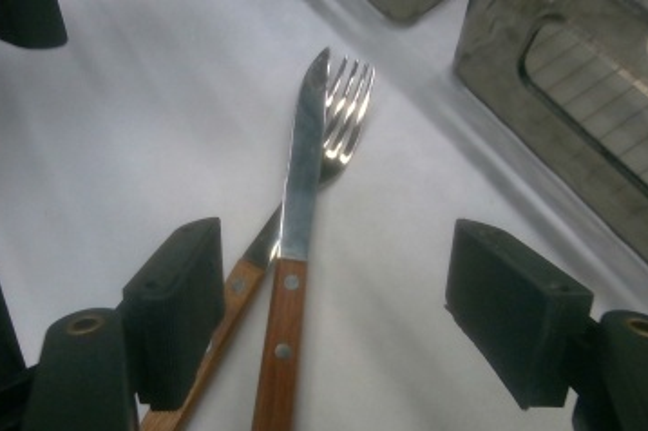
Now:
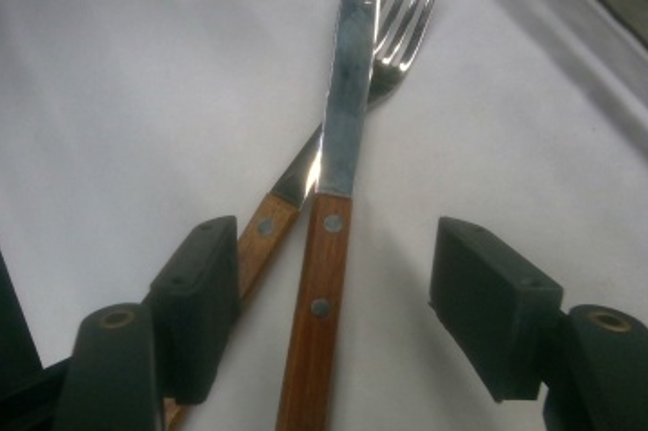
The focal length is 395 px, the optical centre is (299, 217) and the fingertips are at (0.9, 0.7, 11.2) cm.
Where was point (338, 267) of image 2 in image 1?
[296, 318]
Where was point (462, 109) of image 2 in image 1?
[393, 188]
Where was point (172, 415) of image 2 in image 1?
out of view
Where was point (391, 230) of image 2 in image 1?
[340, 289]
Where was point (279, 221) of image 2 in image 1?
[249, 282]
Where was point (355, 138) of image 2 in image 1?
[309, 213]
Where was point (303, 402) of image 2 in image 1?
out of view
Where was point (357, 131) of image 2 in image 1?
[310, 207]
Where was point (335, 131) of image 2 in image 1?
[293, 208]
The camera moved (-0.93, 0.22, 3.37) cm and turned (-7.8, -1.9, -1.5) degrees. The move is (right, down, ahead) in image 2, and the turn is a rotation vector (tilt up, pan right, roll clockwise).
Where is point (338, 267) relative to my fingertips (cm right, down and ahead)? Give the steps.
In image 1: (296, 318)
Lens distortion: small
Without the rotation = (296, 318) rotated by (7.8, 1.9, 1.5) degrees = (307, 262)
Shift in x = 307 - 338 = -31 px
Pixels from centre = 307 - 299 = 8 px
Depth = (focal length · move right - pixels from centre · move ahead) / shift = (395 · (-0.93) - 8 · 3.37) / (-31) = (-367.35 - 26.96) / (-31) = -394.31 / (-31) = 12.7 cm
Right of the camera = (x - centre x) · depth / focal length = (338 - 299) · 12.7 / 395 = 1.3 cm
Down from the camera = (y - centre y) · depth / focal length = (267 - 217) · 12.7 / 395 = 1.6 cm
From the fingertips = (right, down, depth) - fingertips = (1.3, 1.6, 12.7) - (0.9, 0.7, 11.2) = (0.4, 0.9, 1.5) cm
If I closed now, would that point be between the fingertips? maybe
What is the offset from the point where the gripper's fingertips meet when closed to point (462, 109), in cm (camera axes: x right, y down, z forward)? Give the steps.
In image 1: (393, 188)
Lens distortion: small
Without the rotation = (393, 188) rotated by (7.8, 1.9, 1.5) degrees = (410, 135)
Shift in x = 410 - 462 = -52 px
Pixels from centre = 410 - 299 = 111 px
Depth = (focal length · move right - pixels from centre · move ahead) / shift = (395 · (-0.93) - 111 · 3.37) / (-52) = (-367.35 - 374.07) / (-52) = -741.42 / (-52) = 14.3 cm
Right of the camera = (x - centre x) · depth / focal length = (462 - 299) · 14.3 / 395 = 5.9 cm
Down from the camera = (y - centre y) · depth / focal length = (109 - 217) · 14.3 / 395 = -3.9 cm
From the fingertips = (right, down, depth) - fingertips = (5.9, -3.9, 14.3) - (0.9, 0.7, 11.2) = (5.0, -4.6, 3.1) cm
If I closed now, would that point be between the fingertips? no
